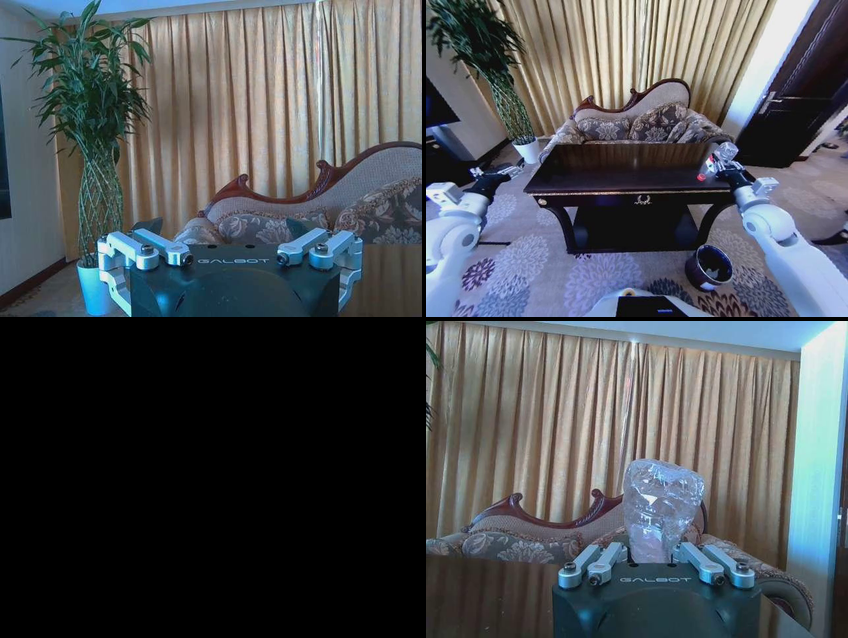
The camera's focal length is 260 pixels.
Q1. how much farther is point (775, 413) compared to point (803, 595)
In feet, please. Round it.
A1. 5

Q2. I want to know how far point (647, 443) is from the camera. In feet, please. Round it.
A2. 8

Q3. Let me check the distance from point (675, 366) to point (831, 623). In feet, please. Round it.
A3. 8

